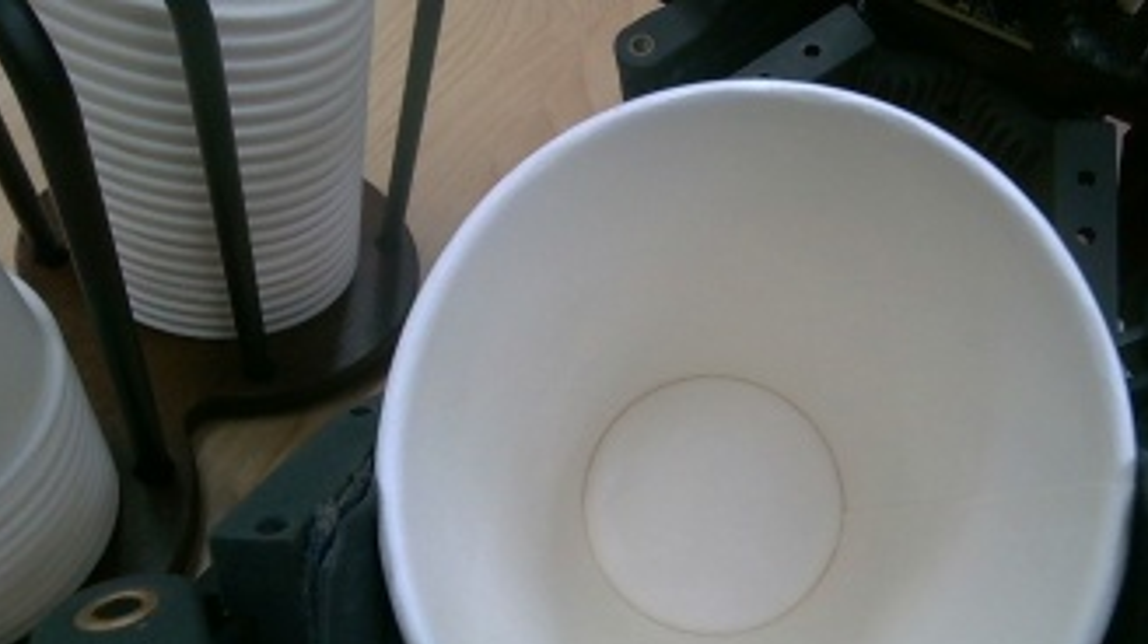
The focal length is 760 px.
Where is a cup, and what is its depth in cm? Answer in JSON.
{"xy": [743, 474], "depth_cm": 12.1}
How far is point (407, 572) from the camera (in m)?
0.074
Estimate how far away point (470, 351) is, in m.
0.083
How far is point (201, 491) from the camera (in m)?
0.196
